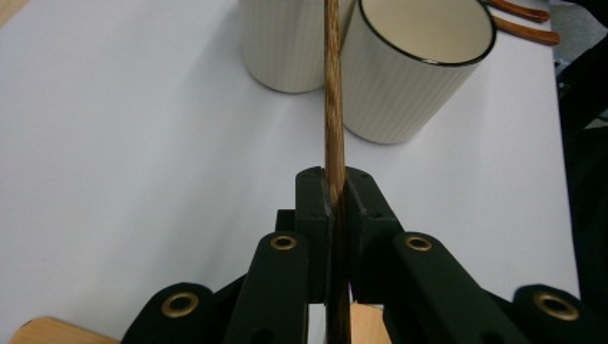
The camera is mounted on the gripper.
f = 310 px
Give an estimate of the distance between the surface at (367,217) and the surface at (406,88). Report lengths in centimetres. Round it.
It's about 14 cm.
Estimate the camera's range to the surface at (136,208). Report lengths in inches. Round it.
About 8 in.
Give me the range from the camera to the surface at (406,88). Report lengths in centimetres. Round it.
The surface at (406,88) sits about 19 cm away.
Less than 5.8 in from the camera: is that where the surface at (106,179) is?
No.
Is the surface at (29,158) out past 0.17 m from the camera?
Yes.
